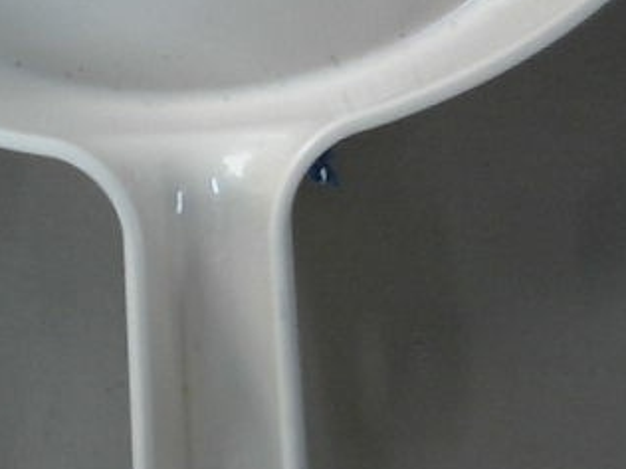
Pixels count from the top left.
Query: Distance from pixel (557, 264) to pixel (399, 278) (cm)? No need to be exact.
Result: Somewhere around 4 cm.
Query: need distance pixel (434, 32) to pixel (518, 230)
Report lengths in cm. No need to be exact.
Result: ~5 cm
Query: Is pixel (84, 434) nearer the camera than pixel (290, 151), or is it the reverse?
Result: Pixel (290, 151) is closest.
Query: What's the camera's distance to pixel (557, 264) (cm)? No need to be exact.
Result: Roughly 24 cm from the viewpoint.
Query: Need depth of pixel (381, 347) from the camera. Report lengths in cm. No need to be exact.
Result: It's about 24 cm away.
